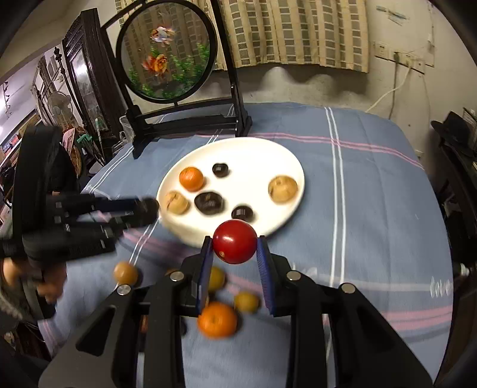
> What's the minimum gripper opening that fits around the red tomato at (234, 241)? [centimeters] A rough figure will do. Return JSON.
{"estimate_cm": 3}
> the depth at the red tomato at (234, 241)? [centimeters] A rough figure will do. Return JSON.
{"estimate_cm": 11}
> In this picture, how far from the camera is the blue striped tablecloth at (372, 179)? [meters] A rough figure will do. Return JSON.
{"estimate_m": 0.26}
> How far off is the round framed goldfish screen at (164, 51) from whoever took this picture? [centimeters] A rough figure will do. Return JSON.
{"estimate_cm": 31}
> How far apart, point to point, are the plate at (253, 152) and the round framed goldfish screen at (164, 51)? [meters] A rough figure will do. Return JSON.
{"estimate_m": 0.34}
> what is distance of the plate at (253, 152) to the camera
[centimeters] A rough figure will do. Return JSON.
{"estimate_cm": 37}
